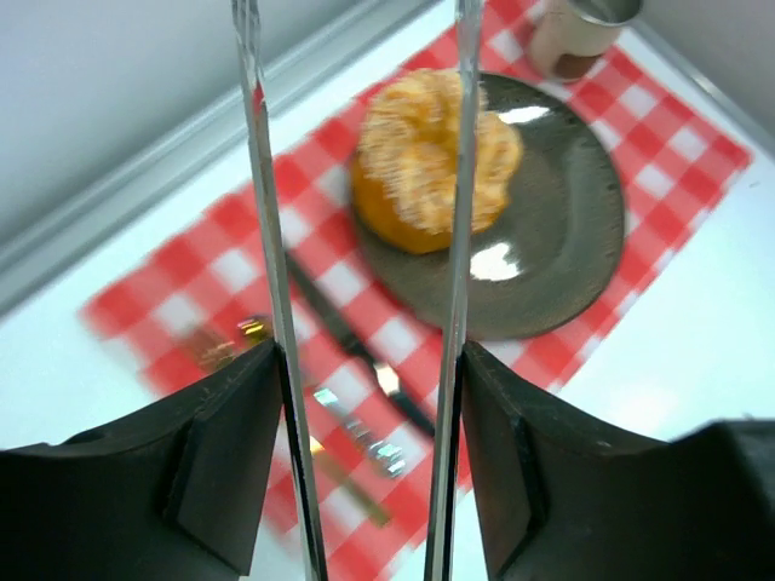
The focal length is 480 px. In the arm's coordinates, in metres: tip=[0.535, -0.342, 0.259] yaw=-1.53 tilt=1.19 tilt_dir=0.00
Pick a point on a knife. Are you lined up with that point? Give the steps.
Knife: pixel (383, 374)
Where the gripper would land if it went straight down: (355, 407)
Offset right in the image ≈ 0.021 m
Offset up in the image ≈ 0.025 m
Image right, in the arm's axes = (cos(yaw), sin(yaw)) = (cos(-1.53), sin(-1.53)) = (0.041, -0.999)
Image up, in the arm's axes = (-sin(yaw), cos(yaw)) = (0.999, 0.041)
Move = offset right × image right + offset up × image up = 0.021 × (0.041, -0.999) + 0.025 × (0.999, 0.041) = (0.026, -0.020) m
Target = tip + move = (0.535, -0.342) + (0.026, -0.020) = (0.561, -0.362) m
Length of the move = √(0.026² + (-0.020)²) = 0.033 m
Lined up (within 0.02 m)? 0.033 ≥ 0.02, so no
